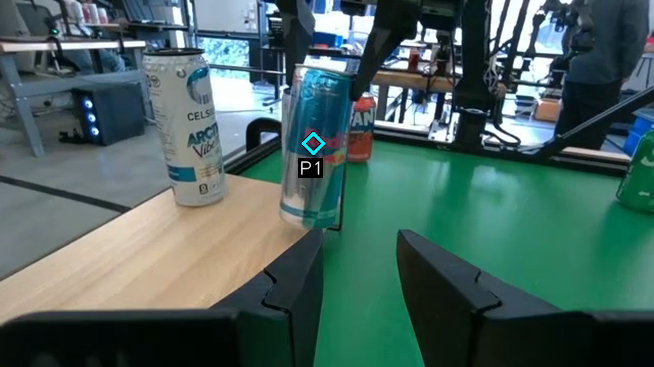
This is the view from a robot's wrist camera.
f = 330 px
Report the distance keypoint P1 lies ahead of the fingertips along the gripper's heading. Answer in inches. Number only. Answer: 6.8
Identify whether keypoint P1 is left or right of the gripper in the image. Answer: left
